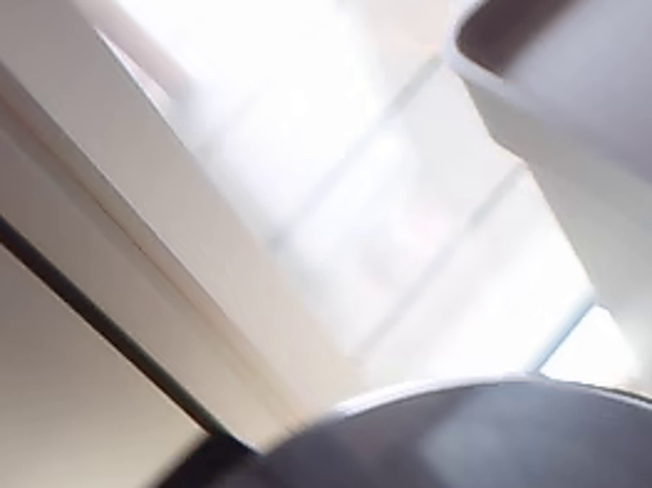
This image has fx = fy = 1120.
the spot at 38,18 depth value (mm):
493
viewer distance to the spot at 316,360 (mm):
689
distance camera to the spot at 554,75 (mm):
480
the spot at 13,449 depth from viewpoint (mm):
517
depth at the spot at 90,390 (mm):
533
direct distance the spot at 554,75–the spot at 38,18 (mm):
219
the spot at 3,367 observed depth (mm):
498
